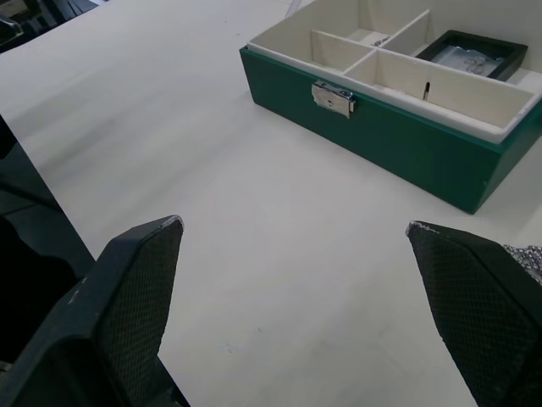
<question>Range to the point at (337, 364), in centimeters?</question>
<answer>16.7 cm</answer>
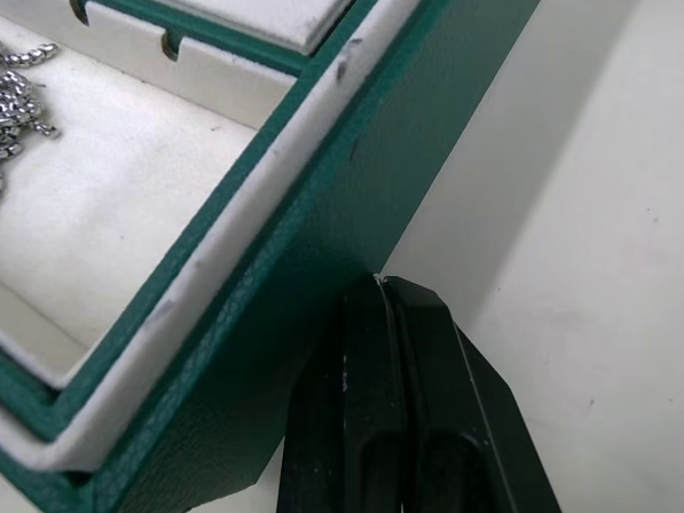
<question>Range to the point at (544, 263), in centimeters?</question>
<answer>10.6 cm</answer>
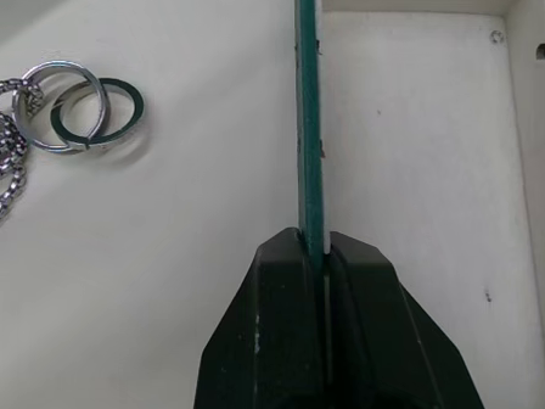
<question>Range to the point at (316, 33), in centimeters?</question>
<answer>10.4 cm</answer>
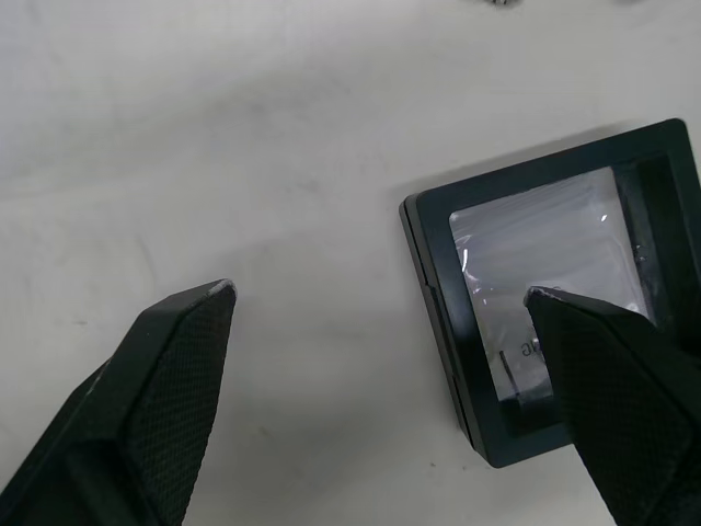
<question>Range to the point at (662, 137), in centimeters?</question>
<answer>10.5 cm</answer>
